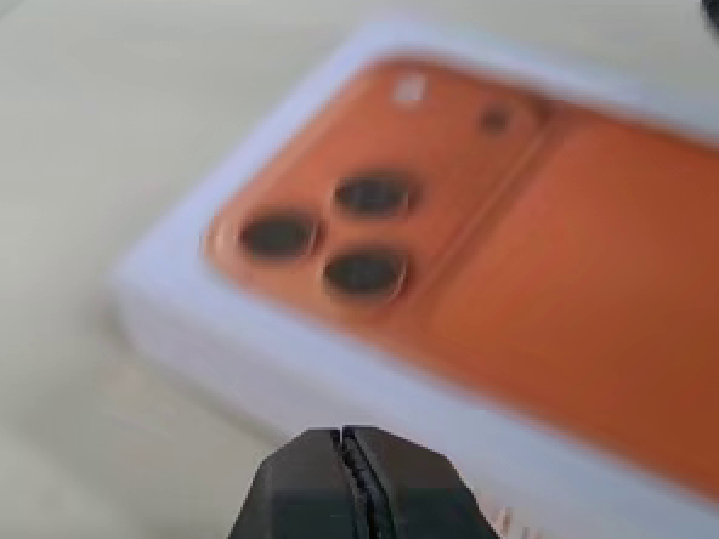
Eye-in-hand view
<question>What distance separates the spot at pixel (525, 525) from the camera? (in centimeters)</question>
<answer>I'd say 12.8 cm.</answer>
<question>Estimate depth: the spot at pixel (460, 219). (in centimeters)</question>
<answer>Maybe 16.7 cm.</answer>
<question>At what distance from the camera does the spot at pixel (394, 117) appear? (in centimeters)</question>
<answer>It's 18.7 cm away.</answer>
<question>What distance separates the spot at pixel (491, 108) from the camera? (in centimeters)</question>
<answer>Its depth is about 19.0 cm.</answer>
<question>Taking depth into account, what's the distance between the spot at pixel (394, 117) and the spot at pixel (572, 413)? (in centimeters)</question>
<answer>Around 7.5 cm.</answer>
